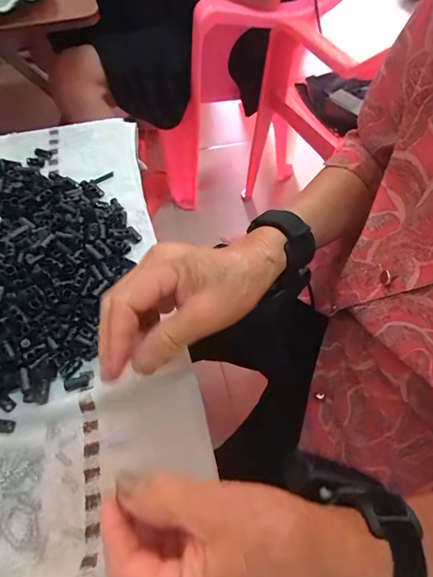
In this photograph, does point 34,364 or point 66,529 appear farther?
point 34,364

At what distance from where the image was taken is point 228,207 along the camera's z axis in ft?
3.702

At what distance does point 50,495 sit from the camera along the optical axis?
283 mm

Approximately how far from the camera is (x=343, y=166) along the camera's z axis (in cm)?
34.7

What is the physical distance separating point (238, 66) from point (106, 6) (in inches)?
10.46

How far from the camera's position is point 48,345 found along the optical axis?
318 mm

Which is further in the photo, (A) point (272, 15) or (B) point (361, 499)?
(A) point (272, 15)

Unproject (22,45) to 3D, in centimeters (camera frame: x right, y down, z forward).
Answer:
(-30.4, -38.4, 59.0)

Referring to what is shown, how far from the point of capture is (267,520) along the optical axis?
0.201 meters

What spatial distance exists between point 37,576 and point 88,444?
0.079 metres

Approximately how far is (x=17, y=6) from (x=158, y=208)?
1.811 ft

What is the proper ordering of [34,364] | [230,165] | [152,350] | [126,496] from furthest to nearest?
1. [230,165]
2. [34,364]
3. [152,350]
4. [126,496]

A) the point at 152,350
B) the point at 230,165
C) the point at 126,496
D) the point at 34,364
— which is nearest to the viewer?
the point at 126,496

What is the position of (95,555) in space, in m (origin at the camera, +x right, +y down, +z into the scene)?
(-0.079, 0.175, 0.264)

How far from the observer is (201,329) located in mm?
260

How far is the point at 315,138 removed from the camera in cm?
83.9

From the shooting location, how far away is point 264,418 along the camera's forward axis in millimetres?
516

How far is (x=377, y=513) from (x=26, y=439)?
247 mm

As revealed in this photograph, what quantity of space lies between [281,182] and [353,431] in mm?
865

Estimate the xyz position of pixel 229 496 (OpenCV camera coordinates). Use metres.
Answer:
(0.008, 0.111, 0.213)

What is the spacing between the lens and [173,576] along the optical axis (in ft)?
0.636

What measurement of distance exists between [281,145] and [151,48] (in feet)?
1.389

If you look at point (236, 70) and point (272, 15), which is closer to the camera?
point (272, 15)
